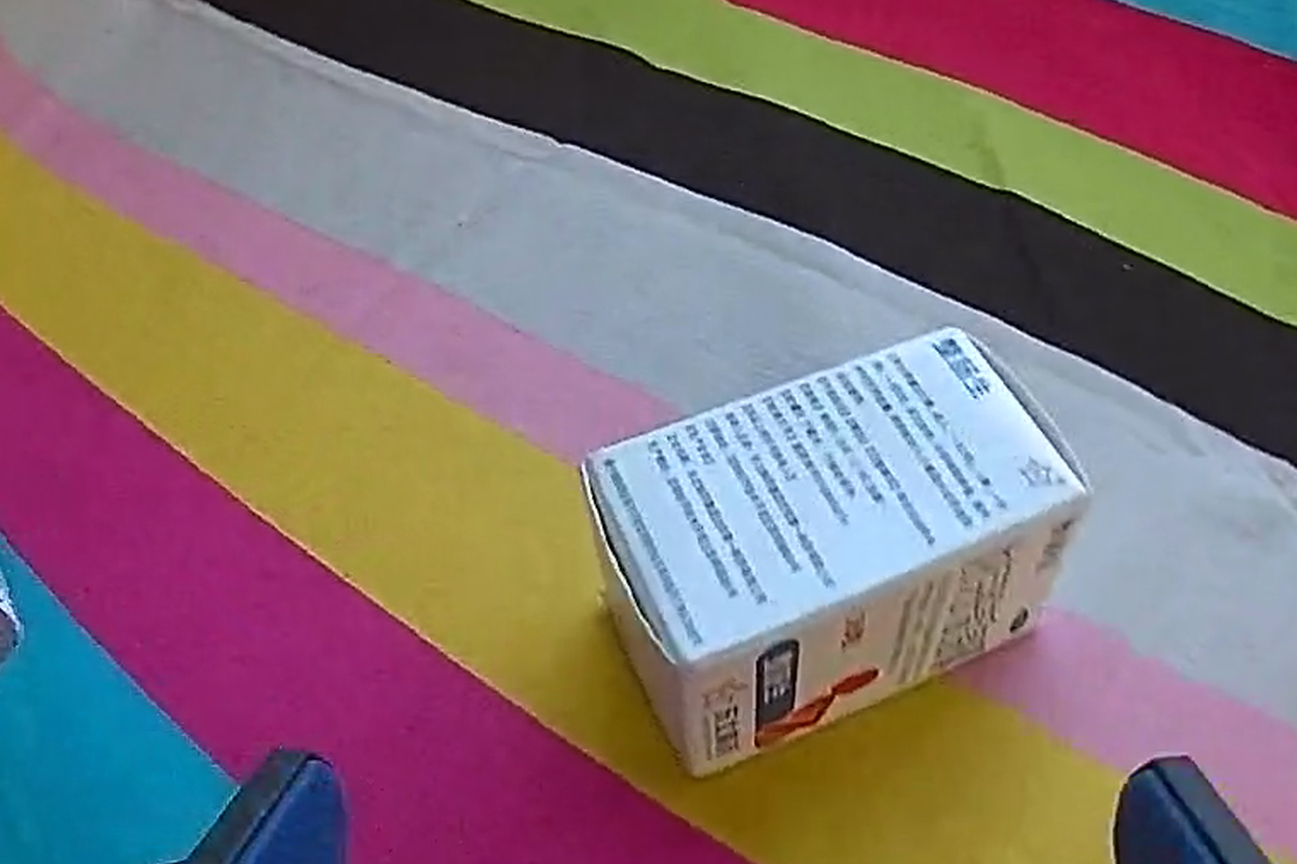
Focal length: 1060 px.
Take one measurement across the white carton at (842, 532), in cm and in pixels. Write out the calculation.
Actual size ≈ 5.3 cm
Edges: (780, 386), (908, 688)
Apparent size = √((908 - 780)² + (688 - 386)²) = 328 px
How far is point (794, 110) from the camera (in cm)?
28.0
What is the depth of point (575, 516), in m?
0.200
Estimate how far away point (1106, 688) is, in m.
0.175
